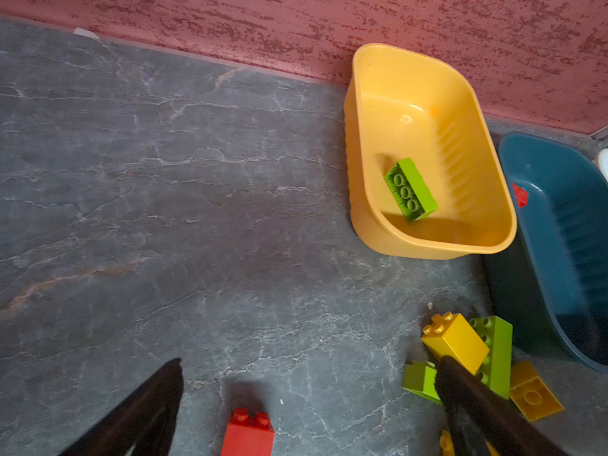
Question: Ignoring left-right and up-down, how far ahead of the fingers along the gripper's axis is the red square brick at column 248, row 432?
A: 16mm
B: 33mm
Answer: B

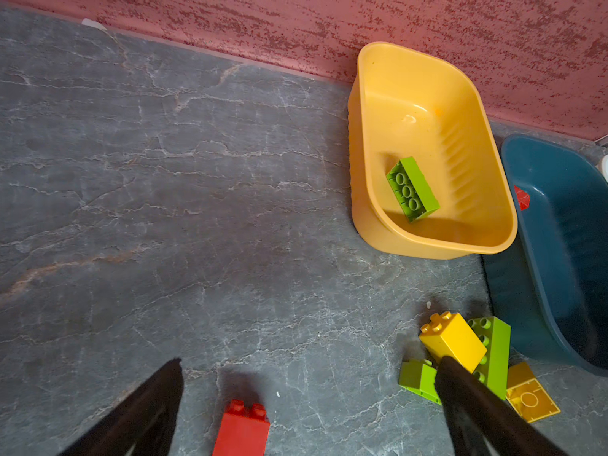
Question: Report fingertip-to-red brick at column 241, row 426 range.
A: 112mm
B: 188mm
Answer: A

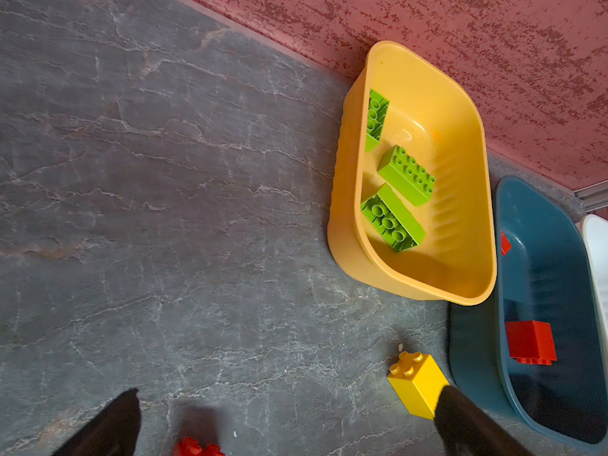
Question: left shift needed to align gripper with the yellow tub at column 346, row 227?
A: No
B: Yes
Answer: A

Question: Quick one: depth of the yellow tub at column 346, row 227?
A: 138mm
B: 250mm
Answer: B

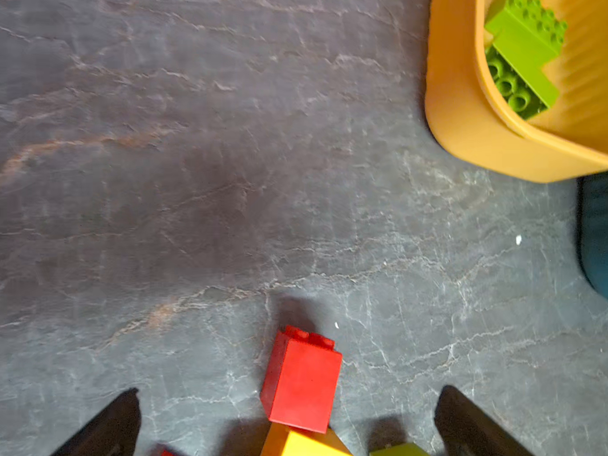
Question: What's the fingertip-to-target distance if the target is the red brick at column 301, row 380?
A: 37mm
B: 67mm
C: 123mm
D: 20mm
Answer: B

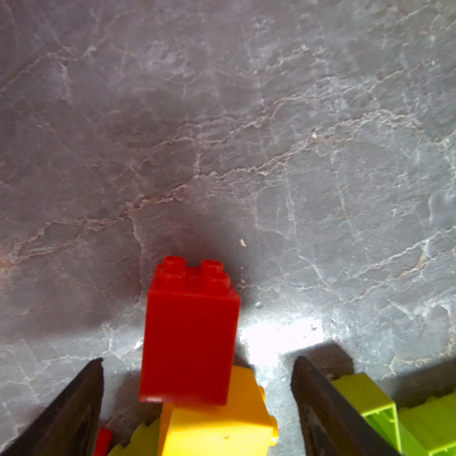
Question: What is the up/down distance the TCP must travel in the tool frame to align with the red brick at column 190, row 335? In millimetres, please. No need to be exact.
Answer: 17mm up

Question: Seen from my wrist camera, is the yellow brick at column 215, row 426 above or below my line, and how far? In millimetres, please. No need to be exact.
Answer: 15mm down

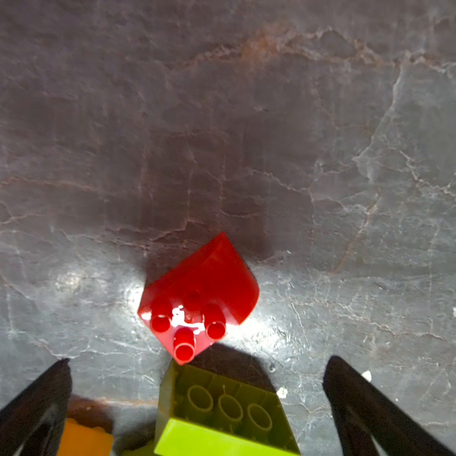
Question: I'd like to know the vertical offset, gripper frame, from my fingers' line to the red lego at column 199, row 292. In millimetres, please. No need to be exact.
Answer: 18mm up

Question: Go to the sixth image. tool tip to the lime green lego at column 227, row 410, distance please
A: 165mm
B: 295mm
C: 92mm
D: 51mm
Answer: D

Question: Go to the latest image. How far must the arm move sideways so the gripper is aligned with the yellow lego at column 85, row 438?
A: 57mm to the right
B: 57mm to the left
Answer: B

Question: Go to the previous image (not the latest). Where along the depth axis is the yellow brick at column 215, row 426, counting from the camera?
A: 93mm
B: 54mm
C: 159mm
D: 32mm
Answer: A

